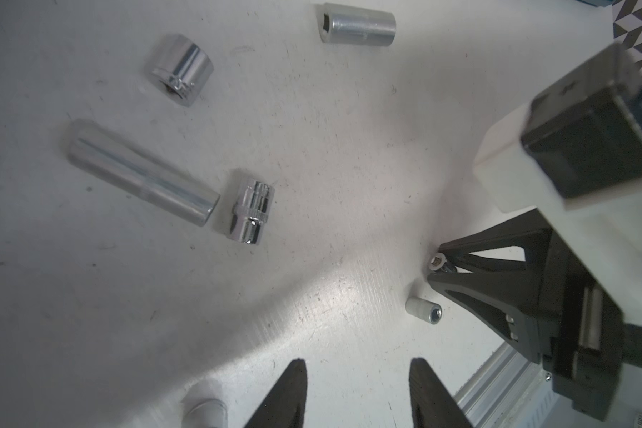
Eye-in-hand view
How much space is there between your fingertips and the short socket seen at (255, 193)?
A: 4 centimeters
B: 5 centimeters
C: 8 centimeters
C: 8 centimeters
